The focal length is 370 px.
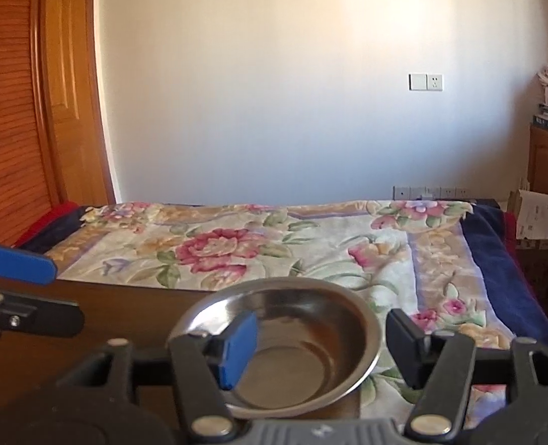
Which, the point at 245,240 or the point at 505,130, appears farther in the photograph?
the point at 505,130

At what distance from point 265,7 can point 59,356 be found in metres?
1.926

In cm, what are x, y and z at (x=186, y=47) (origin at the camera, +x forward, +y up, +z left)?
(190.9, 98.8, 51.9)

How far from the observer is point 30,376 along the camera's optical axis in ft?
0.793

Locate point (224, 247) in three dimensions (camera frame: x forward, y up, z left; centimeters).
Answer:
(108.1, -7.3, 14.6)

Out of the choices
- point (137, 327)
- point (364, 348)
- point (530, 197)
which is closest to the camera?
point (364, 348)

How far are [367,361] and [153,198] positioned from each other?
7.601 ft

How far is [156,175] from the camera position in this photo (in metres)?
2.249

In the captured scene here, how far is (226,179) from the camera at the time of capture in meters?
2.136

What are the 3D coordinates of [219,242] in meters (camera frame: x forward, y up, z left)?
(1.114, -0.058, 0.164)

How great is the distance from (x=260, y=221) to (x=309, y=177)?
0.852 meters

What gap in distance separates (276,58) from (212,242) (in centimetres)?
117.1

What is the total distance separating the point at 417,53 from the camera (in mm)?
1627

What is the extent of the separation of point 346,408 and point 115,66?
2.409m

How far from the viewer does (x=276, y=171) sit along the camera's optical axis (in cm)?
204.4

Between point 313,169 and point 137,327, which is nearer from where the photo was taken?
point 137,327

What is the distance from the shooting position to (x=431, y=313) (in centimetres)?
68.0

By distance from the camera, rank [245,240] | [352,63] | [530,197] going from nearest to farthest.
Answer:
[245,240], [530,197], [352,63]

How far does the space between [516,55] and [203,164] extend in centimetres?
184.7

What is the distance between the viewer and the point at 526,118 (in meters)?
1.569

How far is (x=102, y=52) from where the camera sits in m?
2.040

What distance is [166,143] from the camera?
7.060 feet

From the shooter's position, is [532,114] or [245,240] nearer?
[245,240]
